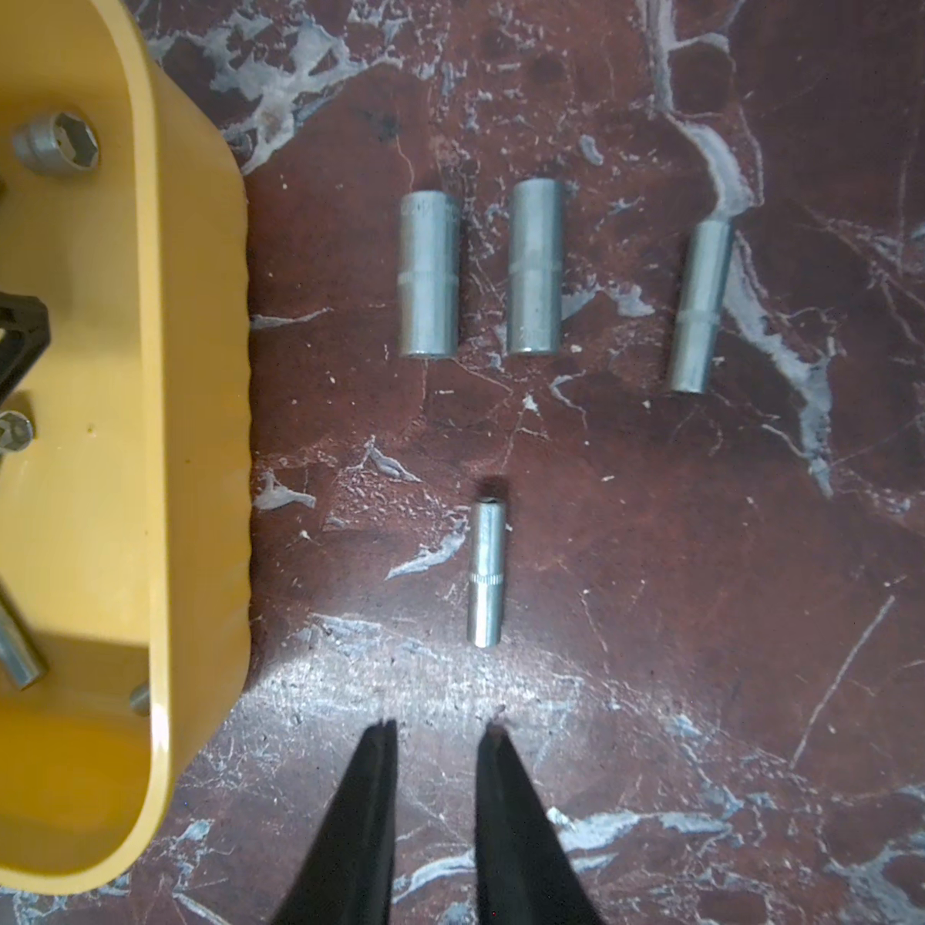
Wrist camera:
[request] If someone at the camera is told to take the rightmost of the two, which do they pick, the short socket at (55, 146) or the thin socket at (533, 325)?
[reply] The thin socket
[request] Were the thin socket at (533, 325) swapped with the short socket at (55, 146), would the thin socket at (533, 325) move toward the left side of the frame?
[reply] Yes
[request] In a coordinate system for this image where y increases upward, would the thin socket at (533, 325) get a lower y value than the short socket at (55, 146)?
[reply] Yes
[request] Which of the thin socket at (533, 325) or the short socket at (55, 146) survives longer if the picture is cropped downward from its top?
[reply] The thin socket
